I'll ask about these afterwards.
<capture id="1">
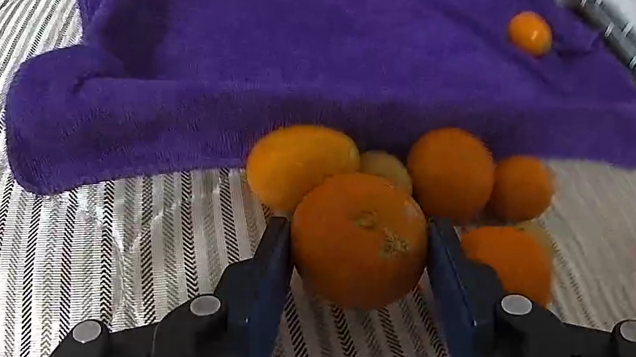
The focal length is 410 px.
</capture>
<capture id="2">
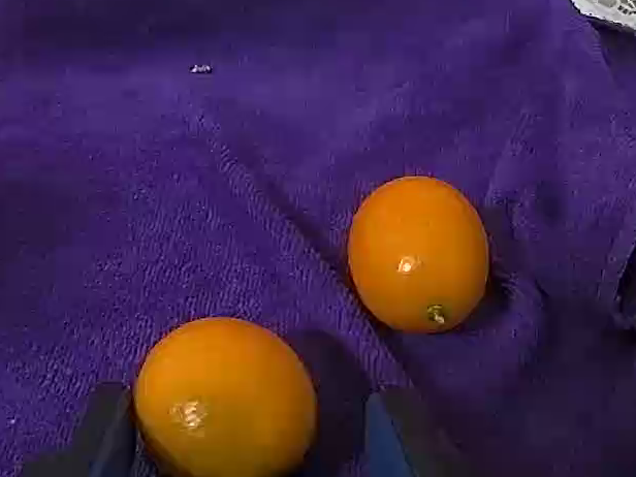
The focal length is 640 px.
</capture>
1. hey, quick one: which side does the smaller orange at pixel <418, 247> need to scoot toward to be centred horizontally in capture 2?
Left
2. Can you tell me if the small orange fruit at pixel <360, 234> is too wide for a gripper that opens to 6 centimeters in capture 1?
No
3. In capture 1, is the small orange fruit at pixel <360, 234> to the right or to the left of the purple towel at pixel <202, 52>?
Right
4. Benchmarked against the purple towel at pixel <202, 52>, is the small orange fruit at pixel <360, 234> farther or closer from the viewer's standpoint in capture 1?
Closer
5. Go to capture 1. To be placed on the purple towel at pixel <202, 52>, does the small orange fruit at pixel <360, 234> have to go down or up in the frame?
Up
